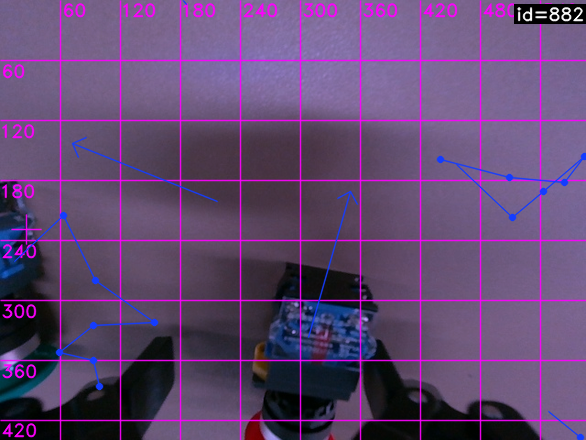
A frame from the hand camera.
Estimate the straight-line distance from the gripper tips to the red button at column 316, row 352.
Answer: 50 mm
